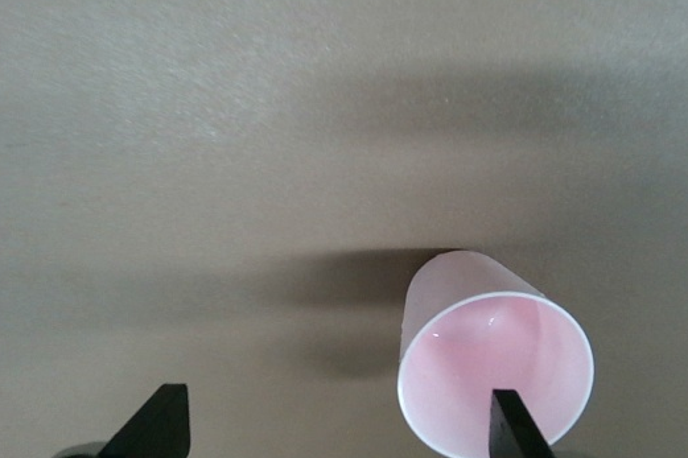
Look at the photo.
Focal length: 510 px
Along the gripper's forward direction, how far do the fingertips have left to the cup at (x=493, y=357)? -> Roughly 9.6 cm.
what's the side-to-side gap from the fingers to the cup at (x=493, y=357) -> Maybe 7.2 cm to the right.
